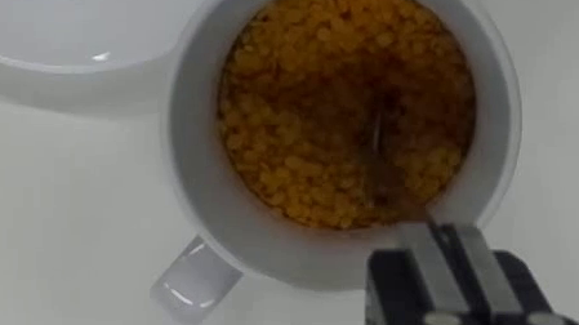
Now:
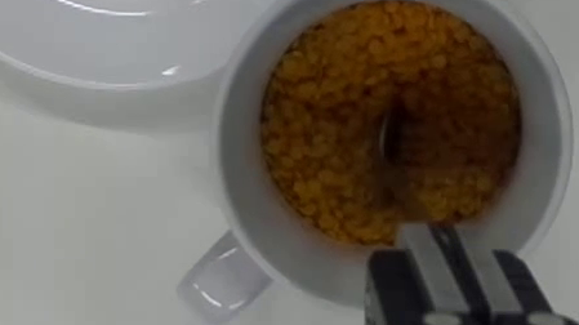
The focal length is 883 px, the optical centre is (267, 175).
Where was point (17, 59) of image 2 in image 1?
out of view
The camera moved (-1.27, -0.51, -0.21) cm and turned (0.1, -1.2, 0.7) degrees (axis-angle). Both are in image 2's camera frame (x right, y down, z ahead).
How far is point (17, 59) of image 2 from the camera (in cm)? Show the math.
Match in image 1: out of view, so can't triangulate
Estimated depth ≈ 31.8 cm
